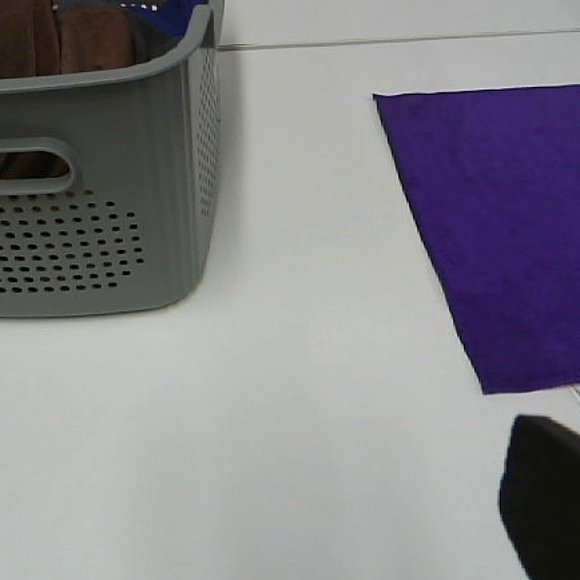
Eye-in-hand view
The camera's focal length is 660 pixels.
How far should the hand move laterally to line up with the towel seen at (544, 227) (mm)? Count left as positive.
-234
200 mm forward along the gripper axis — would that still leave it short of the towel? Return a boolean.
true
